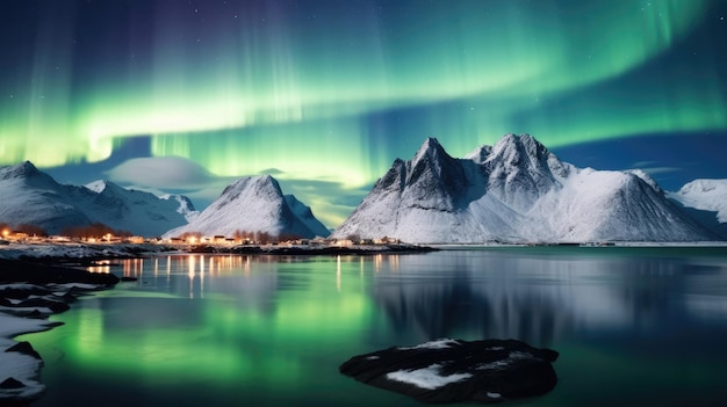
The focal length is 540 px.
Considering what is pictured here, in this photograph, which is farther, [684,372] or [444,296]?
[444,296]

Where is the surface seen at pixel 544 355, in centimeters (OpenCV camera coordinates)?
(706, 595, 2120)

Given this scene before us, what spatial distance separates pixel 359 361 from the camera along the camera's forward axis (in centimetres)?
2086

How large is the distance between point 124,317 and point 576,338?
27879 millimetres

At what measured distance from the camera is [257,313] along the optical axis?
131 ft

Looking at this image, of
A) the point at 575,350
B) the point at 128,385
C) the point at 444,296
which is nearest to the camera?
the point at 128,385

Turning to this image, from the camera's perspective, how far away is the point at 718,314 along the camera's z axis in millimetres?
39344

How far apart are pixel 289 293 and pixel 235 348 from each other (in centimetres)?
2872

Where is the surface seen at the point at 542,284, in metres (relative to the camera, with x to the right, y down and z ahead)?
(22.04, 9.98, 66.62)

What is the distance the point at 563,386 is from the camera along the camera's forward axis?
18781 mm

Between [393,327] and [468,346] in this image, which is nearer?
[468,346]

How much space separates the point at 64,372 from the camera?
1997cm

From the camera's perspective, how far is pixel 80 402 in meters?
16.3

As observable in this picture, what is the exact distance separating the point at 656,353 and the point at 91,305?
123 feet

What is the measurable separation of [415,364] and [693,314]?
29832mm

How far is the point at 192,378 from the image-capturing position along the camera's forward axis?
19.8 m

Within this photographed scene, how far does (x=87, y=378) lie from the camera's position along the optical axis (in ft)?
63.3

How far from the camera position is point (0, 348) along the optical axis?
70.5ft

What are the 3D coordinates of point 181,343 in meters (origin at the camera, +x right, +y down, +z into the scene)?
(-9.03, 6.98, 26.94)

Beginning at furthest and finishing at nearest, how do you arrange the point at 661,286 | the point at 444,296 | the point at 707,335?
1. the point at 661,286
2. the point at 444,296
3. the point at 707,335

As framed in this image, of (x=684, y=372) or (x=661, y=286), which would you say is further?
(x=661, y=286)

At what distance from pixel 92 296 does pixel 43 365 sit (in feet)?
97.0

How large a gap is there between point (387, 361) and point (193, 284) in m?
51.1
